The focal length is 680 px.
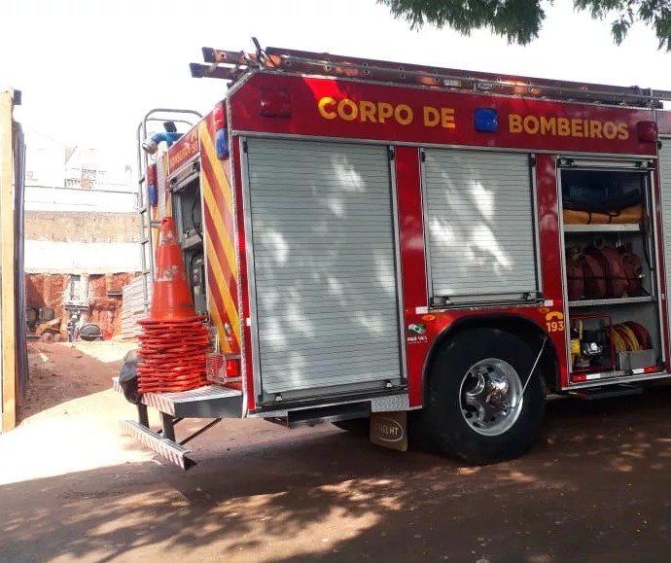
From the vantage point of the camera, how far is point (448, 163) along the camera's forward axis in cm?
535

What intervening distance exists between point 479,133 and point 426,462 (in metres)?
2.77

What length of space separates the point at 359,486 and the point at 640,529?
6.65ft

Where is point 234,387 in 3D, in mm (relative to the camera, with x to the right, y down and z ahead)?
(-685, 721, 4617)

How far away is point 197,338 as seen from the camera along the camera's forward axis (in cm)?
498

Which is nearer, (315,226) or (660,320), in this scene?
(315,226)

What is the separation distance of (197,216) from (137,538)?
275cm

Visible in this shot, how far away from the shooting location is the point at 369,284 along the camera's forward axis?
16.4ft

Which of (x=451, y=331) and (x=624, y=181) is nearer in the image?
(x=451, y=331)

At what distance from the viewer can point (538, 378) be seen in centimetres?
560

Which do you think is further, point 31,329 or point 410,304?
point 31,329

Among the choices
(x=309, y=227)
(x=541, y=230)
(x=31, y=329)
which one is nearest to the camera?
(x=309, y=227)

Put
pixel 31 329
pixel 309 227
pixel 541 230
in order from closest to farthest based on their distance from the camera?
pixel 309 227 → pixel 541 230 → pixel 31 329

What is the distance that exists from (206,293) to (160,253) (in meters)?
0.63

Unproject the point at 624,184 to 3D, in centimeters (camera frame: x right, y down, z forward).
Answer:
(283, -95, 663)

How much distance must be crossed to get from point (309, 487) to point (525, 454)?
1870mm

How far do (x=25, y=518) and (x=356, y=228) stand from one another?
3189mm

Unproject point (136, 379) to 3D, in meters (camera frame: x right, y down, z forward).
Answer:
(-1.55, 0.76, 5.28)

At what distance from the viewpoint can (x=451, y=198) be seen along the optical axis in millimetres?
5348

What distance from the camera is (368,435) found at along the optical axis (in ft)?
22.5

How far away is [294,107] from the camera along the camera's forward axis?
475 centimetres

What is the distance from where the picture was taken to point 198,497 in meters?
5.15

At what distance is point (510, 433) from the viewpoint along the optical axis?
5461 mm
